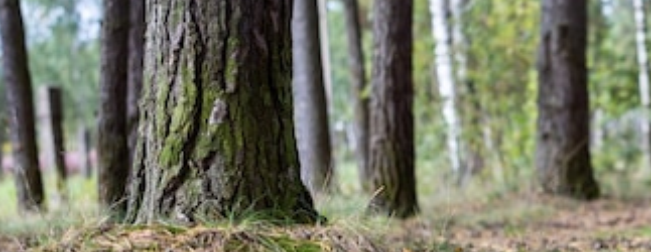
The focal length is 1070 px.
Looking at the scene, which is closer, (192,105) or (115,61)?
(192,105)

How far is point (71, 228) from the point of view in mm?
4772

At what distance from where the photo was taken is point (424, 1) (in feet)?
66.5

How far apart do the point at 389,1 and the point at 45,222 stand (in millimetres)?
4190

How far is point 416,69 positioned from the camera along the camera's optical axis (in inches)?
640

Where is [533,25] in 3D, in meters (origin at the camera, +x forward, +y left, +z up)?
(16.35, -3.20, 1.56)

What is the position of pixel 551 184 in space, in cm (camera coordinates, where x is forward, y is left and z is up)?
(1211, -259, -67)

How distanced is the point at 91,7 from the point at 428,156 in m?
23.4

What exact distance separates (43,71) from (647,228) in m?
27.8

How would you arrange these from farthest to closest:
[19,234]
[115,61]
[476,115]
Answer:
1. [476,115]
2. [115,61]
3. [19,234]

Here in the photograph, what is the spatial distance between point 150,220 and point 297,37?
6.91 meters

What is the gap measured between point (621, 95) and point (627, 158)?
2.29m

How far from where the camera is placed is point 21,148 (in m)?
9.92

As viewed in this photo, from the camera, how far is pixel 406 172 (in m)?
9.56

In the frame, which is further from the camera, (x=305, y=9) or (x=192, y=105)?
(x=305, y=9)

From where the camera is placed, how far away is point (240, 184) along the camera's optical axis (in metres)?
4.95

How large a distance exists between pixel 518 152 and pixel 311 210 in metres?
10.1

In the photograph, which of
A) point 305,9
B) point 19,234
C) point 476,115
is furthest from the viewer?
point 476,115

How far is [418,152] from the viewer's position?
49.6ft

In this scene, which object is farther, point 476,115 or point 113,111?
point 476,115

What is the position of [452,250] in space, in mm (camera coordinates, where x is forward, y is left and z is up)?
(5328, -636, -627)

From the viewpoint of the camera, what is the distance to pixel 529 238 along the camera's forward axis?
796 cm

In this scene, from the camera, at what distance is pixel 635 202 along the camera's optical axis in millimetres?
11825
